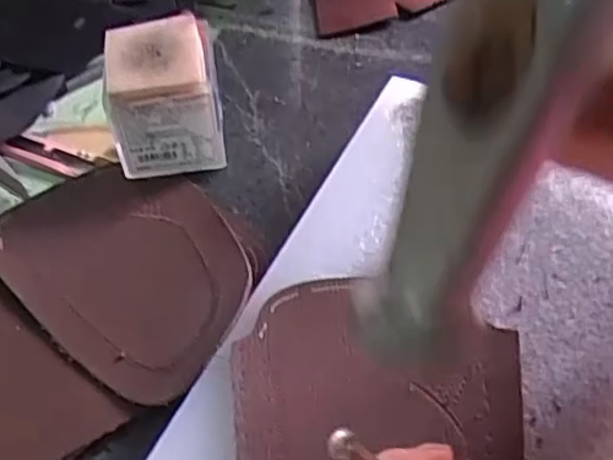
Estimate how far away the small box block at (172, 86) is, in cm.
36.6
